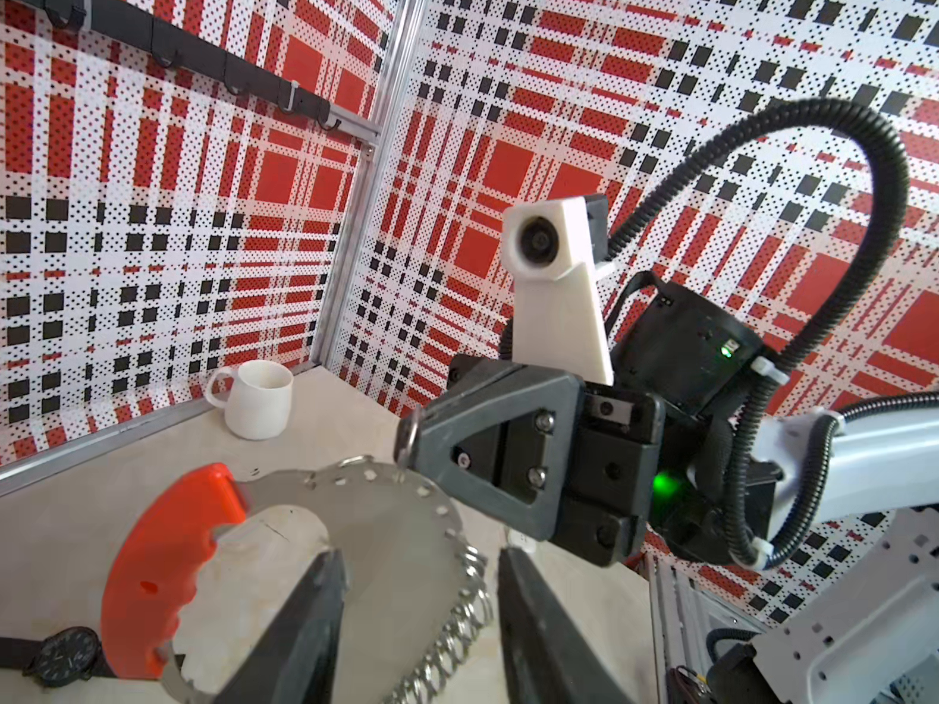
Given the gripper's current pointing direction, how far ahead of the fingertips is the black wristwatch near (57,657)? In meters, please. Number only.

0.120

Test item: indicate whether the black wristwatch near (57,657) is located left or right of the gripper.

left

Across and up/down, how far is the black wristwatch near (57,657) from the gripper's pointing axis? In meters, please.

left by 0.292 / down by 0.271

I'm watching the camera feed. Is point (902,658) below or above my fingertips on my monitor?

below

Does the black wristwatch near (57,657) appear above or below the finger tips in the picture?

below

